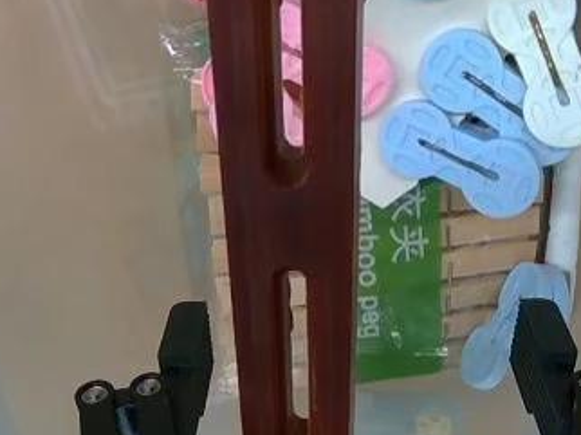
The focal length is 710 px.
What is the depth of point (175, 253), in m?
0.320
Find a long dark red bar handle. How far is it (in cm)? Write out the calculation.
Position in the image: (291, 204)
Endpoints: (221, 150), (358, 139)
Apparent size = √((358 − 221)² + (150 − 139)²) = 137 px
Physical size ≈ 1.8 cm
Depth = focal length × physical size ÷ apparent size = 710 × 1.8 ÷ 137 = 9.3 cm
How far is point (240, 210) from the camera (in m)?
0.100
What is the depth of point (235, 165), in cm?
9.6
